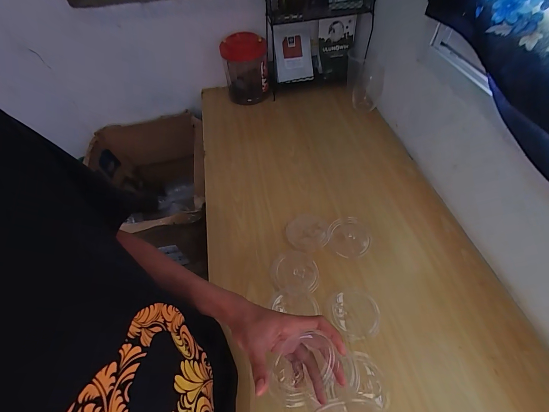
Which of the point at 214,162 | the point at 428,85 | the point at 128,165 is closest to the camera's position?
the point at 428,85

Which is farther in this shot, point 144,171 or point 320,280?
point 144,171

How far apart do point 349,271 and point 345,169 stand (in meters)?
0.294

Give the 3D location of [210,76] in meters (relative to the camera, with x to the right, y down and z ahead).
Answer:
(-0.214, -0.432, 0.908)

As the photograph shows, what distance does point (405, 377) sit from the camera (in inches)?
16.95

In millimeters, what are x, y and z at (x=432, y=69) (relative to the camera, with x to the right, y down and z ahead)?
(360, -313, 620)

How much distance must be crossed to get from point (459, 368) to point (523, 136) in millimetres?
373

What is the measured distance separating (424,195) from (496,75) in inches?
11.01

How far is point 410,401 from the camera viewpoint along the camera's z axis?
0.409 m

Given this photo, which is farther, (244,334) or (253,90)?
(253,90)

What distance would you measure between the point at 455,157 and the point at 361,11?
0.526 m

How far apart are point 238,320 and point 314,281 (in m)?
0.203

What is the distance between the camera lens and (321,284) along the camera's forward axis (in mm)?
528

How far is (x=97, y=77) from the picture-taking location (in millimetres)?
840

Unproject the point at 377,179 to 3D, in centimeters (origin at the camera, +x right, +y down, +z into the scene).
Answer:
(26.5, -6.7, 69.8)

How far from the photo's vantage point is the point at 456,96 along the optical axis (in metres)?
0.568

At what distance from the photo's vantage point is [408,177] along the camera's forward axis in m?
0.675

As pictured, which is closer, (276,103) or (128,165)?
(276,103)

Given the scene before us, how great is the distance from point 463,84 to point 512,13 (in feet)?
0.562

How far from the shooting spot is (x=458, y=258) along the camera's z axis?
1.786 ft

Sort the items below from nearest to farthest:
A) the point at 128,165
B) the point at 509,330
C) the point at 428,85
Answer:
the point at 509,330, the point at 428,85, the point at 128,165

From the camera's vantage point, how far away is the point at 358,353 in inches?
17.57

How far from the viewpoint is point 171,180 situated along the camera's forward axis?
1.160 m
